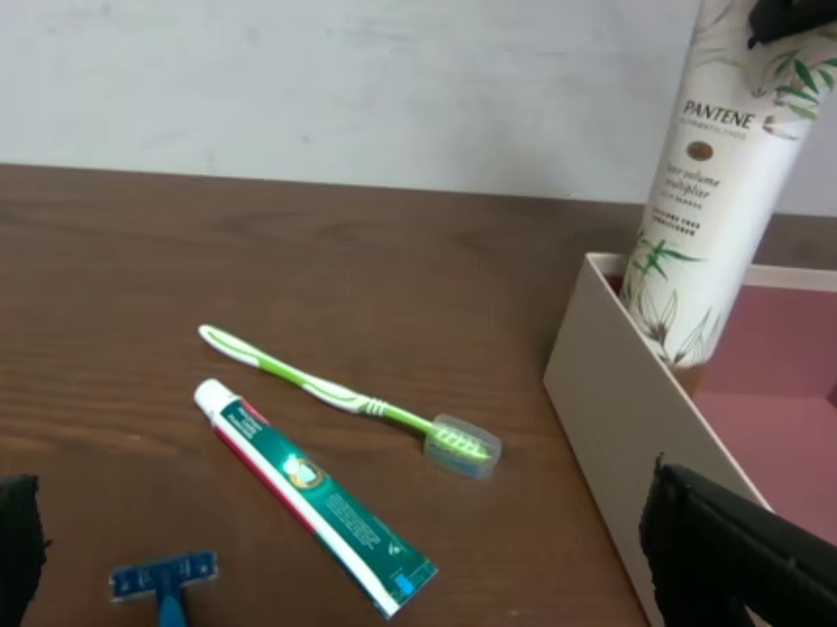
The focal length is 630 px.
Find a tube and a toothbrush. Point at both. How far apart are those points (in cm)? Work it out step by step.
Tube: pixel (389, 569), depth ~ 26.4 cm
Toothbrush: pixel (463, 445), depth ~ 31.7 cm
Offset in the image plane ~ 5.7 cm
Depth offset = 31.7 - 26.4 = 5.3 cm
Distance = sqrt(offset in the image plane**2 + depth offset**2) = sqrt(5.7**2 + 5.3**2) = 7.8 cm
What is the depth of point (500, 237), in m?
0.551
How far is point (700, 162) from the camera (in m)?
0.266
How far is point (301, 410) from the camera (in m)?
0.351
